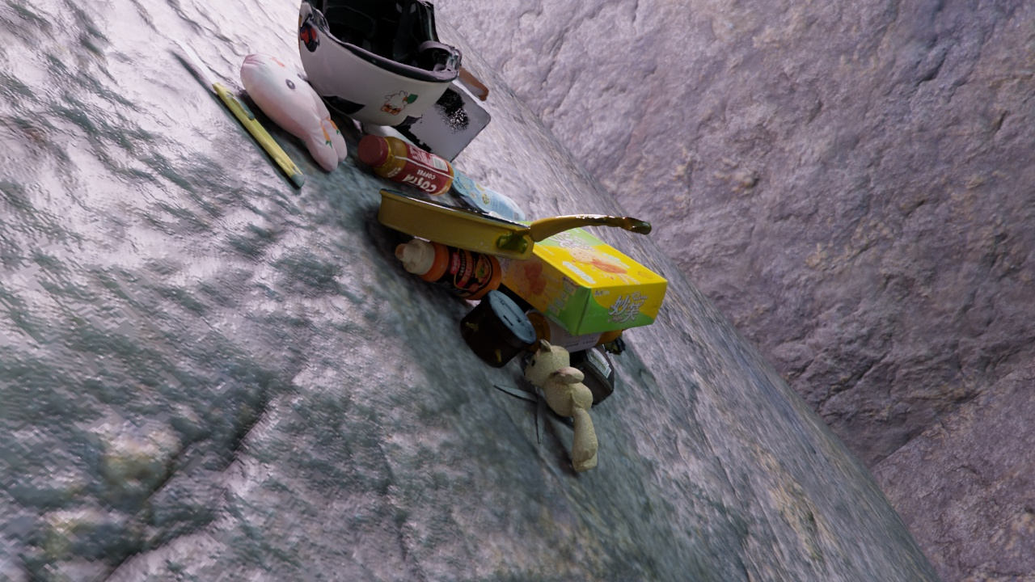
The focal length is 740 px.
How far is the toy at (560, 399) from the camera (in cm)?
84.9
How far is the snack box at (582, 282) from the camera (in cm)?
99.7
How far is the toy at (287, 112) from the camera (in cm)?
88.1
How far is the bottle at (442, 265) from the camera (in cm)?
88.8
